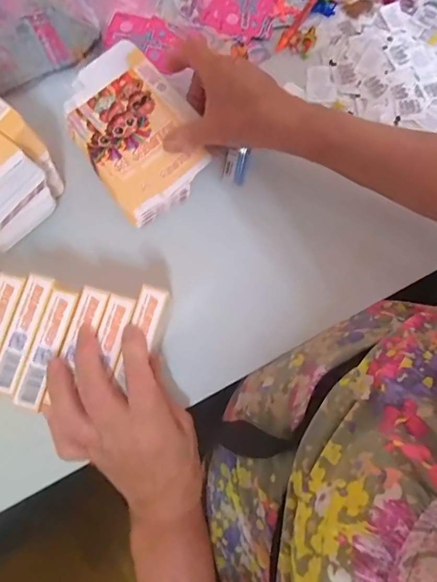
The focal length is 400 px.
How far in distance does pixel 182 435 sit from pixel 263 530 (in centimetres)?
8.8

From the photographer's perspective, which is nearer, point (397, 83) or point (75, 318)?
point (75, 318)

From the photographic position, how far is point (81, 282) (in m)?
0.359

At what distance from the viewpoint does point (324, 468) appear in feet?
0.775

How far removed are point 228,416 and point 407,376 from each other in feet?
0.497

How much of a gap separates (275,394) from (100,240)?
215 millimetres

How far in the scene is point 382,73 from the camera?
420 millimetres

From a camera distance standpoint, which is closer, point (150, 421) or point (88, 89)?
point (150, 421)

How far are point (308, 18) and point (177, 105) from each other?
0.193m

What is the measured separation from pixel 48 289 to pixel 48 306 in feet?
0.044

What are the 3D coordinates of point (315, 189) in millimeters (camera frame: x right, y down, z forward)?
(98, -102, 401)

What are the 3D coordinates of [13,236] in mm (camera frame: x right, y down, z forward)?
(-181, -48, 352)

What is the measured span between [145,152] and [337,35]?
254 millimetres

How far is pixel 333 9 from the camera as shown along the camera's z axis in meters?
0.441

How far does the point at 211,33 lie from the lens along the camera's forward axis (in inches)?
16.98

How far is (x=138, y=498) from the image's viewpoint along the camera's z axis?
0.295 meters

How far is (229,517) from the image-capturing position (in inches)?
12.33

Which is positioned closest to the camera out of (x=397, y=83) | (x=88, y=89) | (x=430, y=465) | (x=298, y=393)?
(x=430, y=465)

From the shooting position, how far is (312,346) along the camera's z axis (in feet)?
1.109

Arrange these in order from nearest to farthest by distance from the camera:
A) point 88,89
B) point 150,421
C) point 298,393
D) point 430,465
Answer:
point 430,465
point 150,421
point 298,393
point 88,89

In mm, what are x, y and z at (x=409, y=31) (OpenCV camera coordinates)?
(209, -285, 437)

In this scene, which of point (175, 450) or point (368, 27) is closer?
point (175, 450)

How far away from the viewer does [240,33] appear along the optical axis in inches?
16.96
